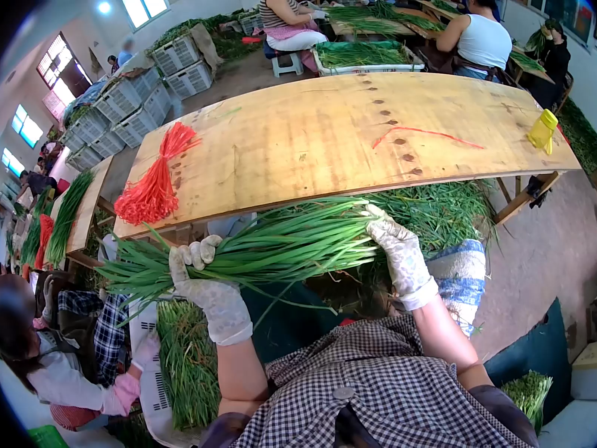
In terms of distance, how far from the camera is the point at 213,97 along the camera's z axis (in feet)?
6.838

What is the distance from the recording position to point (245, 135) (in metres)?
0.578

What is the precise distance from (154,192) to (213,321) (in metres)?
0.410

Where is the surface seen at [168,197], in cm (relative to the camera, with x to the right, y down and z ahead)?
(-34.2, -7.1, 53.1)

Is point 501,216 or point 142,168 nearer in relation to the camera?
point 142,168

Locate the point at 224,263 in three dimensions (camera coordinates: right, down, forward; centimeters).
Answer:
(-10.1, 5.2, 29.5)

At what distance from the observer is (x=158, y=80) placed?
1.885 meters

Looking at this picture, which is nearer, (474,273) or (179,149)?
(474,273)

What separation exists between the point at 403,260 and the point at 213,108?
2.455ft

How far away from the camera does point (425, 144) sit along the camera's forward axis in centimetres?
45.6

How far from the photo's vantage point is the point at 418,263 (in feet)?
0.943

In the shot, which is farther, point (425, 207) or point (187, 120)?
point (425, 207)

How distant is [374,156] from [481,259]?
0.378m

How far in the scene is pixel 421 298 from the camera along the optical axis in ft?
0.908

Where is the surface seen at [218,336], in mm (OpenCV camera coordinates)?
(-121, 164, 296)

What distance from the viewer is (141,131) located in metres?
1.859

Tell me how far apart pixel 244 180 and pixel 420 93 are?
57.4 centimetres

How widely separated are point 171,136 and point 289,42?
1.552 metres

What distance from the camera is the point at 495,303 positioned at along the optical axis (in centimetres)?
77.7

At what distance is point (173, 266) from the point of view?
0.267 metres

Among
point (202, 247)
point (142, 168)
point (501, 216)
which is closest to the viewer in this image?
point (202, 247)

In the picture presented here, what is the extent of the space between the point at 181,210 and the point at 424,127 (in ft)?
2.093

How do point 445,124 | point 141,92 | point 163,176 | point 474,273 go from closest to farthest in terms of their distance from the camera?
point 474,273 → point 445,124 → point 163,176 → point 141,92
